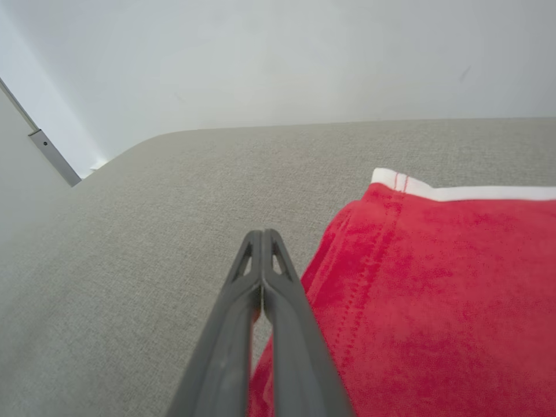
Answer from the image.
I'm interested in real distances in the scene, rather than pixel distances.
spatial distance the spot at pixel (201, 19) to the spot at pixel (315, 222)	53cm
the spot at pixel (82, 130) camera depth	101cm
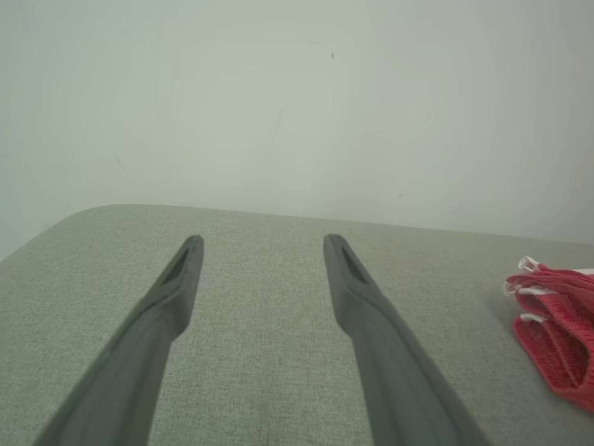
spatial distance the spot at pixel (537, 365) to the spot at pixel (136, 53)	70cm
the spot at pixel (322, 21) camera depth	53cm
